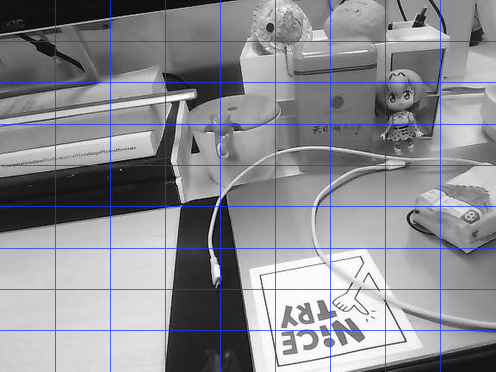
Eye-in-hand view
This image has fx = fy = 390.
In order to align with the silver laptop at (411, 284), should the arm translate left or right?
right
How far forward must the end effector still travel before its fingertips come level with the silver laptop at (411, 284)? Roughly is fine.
approx. 0.14 metres
